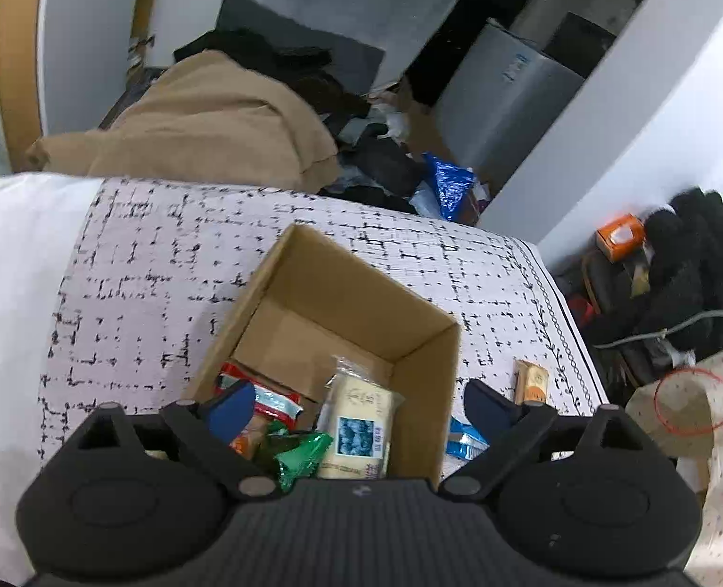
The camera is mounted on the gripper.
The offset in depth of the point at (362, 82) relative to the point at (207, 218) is 1.186 metres.
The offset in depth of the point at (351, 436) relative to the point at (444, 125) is -1.143 metres.
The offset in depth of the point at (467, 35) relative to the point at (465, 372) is 1.041 metres.
